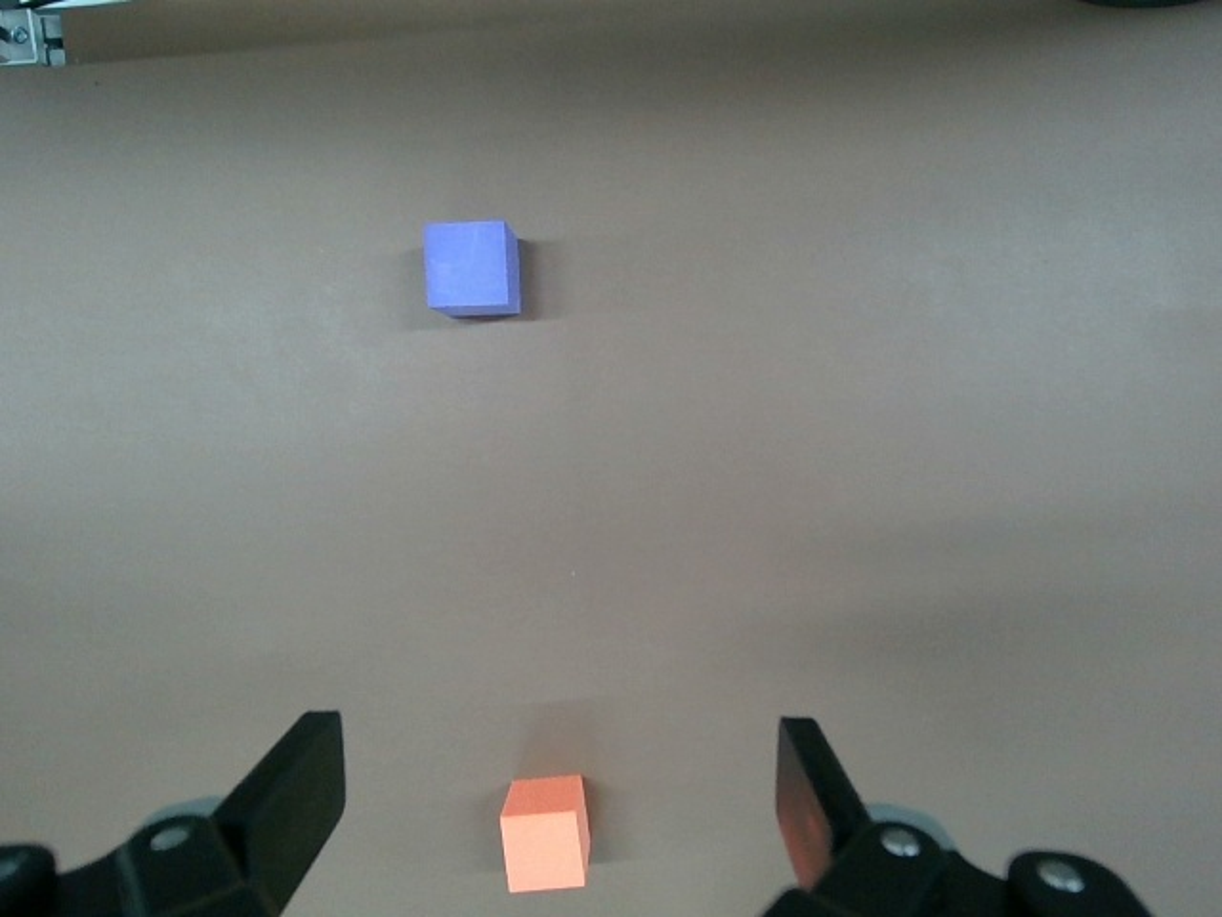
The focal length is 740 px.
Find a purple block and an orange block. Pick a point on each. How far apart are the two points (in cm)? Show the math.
Purple block: pixel (472, 264), depth ≈ 53.0 cm
Orange block: pixel (545, 833), depth ≈ 57.3 cm
Difference across the image ≈ 43.4 cm
Depth difference = 57.3 - 53.0 = 4.3 cm
Straight-line distance = sqrt(difference across the image^2 + depth difference^2) = sqrt(43.4^2 + 4.3^2) = 43.6 cm
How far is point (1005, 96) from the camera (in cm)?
56.9
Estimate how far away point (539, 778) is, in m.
0.628
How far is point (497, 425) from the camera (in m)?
0.600
